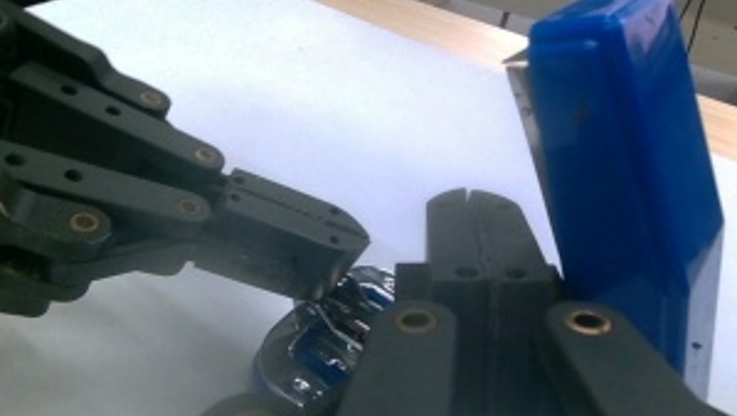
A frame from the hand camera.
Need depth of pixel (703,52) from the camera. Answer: ~1175 millimeters
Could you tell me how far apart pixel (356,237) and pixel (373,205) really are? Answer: ~82 millimeters
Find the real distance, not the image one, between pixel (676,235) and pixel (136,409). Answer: ~155 millimeters
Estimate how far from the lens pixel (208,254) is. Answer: ~137 millimeters
